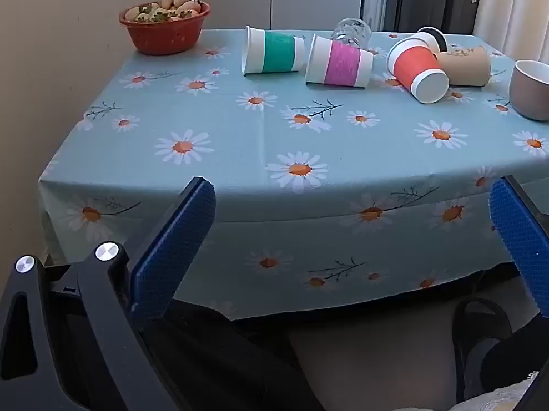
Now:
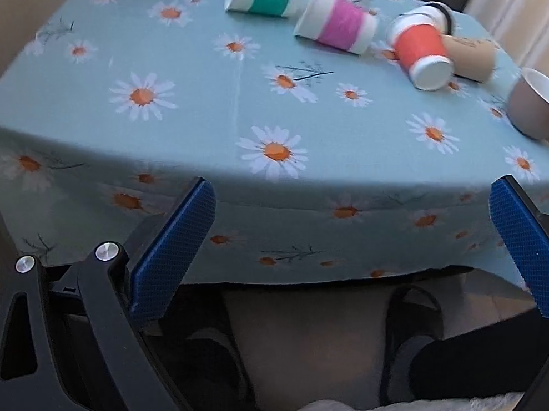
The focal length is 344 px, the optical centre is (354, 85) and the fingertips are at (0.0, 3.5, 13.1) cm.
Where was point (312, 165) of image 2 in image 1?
[331, 174]
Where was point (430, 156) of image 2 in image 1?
[439, 152]
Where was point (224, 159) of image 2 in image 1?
[255, 181]
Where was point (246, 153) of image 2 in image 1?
[274, 174]
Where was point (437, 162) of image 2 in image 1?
[446, 156]
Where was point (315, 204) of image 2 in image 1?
[341, 210]
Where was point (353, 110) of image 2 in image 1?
[364, 129]
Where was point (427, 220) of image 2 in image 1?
[452, 213]
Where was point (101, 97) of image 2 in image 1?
[148, 152]
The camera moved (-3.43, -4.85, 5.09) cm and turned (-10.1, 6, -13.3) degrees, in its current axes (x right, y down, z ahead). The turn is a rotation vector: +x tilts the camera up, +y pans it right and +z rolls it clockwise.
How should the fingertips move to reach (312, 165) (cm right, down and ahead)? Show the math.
Match in image 1: (331, 174)
Lens distortion: small
With the camera's turn undone = (331, 174) rotated by (10.1, -6, 13.3) degrees = (283, 101)
Parallax in y = 101 − 165 = -64 px
Pixels from centre = 101 − 85 = 16 px
Depth = (focal length × move down − pixels from centre × move ahead) ÷ parallax = (344 × (-4.85) − 16 × 5.09) ÷ (-64) = (-1668.4 − 81.44) ÷ (-64) = -1749.84 ÷ (-64) = 27.3 cm
Right of the camera ≈ -3.5 cm
Down from the camera ≈ 6.5 cm
Offset = (right, down, depth) − fingertips = (-3.5, 6.5, 27.3) − (0.0, 3.5, 13.1) = (-3.5, 3.0, 14.2) cm
Between the fingers? no
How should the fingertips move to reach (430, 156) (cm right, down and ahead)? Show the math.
Match in image 1: (439, 152)
Lens distortion: small
With the camera's turn undone = (439, 152) rotated by (10.1, -6, 13.3) degrees = (390, 103)
Parallax in y = 103 − 156 = -53 px
Pixels from centre = 103 − 85 = 18 px
Depth = (focal length × move down − pixels from centre × move ahead) ÷ parallax = (344 × (-4.85) − 18 × 5.09) ÷ (-53) = (-1668.4 − 91.62) ÷ (-53) = -1760.02 ÷ (-53) = 33.2 cm
Right of the camera ≈ 7.5 cm
Down from the camera ≈ 7.1 cm
Offset = (right, down, depth) − fingertips = (7.5, 7.1, 33.2) − (0.0, 3.5, 13.1) = (7.5, 3.6, 20.1) cm
Between the fingers? no
